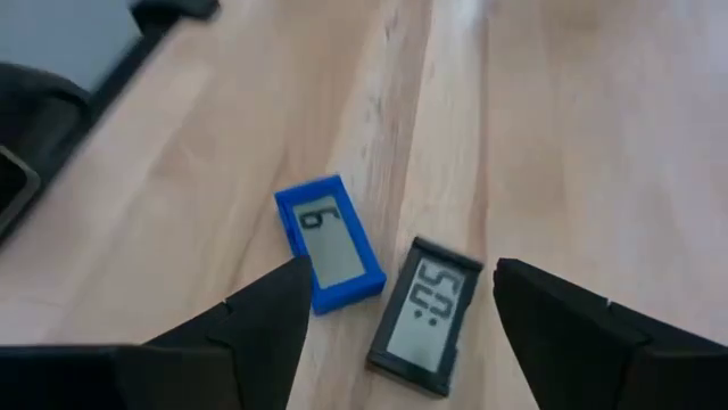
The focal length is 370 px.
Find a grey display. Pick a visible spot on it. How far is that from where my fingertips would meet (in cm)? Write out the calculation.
Where the fingertips would meet: pixel (401, 270), depth ≈ 10.9 cm
Grey display: pixel (327, 238), depth ≈ 17.0 cm
Ahead = object depth - fingertip depth = 17.0 - 10.9 = 6.1 cm
Right of the fingertips ≈ -2.9 cm
Down from the fingertips ≈ -0.4 cm
Straight-line distance = sqrt(ahead^2 + right^2 + down^2) = sqrt(6.1^2 + (-2.9)^2 + (-0.4)^2) = 6.8 cm
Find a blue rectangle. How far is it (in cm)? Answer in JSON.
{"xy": [347, 292], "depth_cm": 15.6}
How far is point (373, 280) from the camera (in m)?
0.160
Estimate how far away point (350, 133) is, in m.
0.220
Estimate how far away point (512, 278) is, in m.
0.092
